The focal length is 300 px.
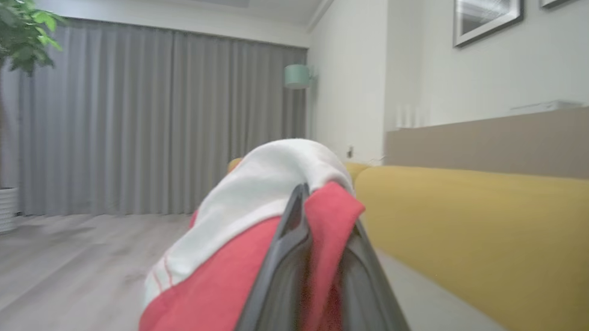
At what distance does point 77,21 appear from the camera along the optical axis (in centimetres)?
320.1

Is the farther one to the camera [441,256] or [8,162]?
[8,162]

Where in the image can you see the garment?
[203, 295]

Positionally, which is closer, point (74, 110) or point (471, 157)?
point (471, 157)

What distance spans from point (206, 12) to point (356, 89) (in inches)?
87.31

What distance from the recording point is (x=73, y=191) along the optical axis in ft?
10.65

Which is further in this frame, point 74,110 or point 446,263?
point 74,110

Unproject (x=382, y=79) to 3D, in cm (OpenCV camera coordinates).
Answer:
(58.4, -57.0, 191.6)

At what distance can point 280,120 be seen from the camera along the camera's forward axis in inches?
146.98

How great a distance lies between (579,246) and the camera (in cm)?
53.3

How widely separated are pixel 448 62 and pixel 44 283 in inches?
101.63

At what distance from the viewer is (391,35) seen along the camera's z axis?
1.89 meters

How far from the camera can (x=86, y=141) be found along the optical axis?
326.8 cm

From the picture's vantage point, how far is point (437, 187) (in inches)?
37.68

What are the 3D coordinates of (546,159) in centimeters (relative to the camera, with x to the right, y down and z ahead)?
(81.7, -2.1, 87.5)

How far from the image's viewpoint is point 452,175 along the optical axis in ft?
3.21

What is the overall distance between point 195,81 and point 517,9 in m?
3.13

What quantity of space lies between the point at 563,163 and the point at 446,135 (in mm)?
544
